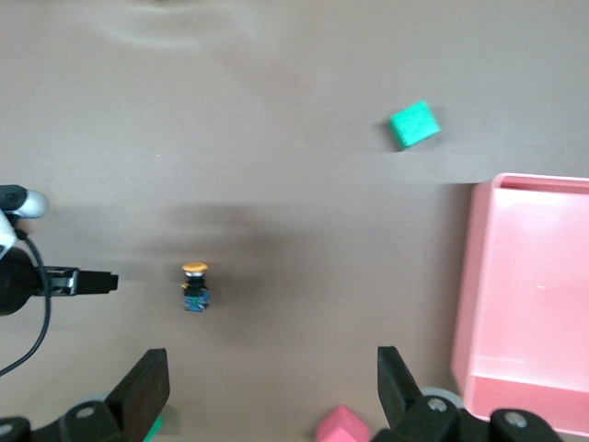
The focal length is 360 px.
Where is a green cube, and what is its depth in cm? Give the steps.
Location: (414, 124)
Edge pixels: (405, 108), (421, 140)
Span in pixels = √((421 − 405)² + (140 − 108)²) = 36 px
Actual span ≈ 5.0 cm
Distance = focal length × actual span ÷ span in pixels = 360 × 5.0 ÷ 36 = 50.0 cm
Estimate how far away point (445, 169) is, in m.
0.537
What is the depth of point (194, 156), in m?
0.597
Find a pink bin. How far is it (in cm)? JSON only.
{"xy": [520, 356], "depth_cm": 54.4}
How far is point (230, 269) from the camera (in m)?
0.605
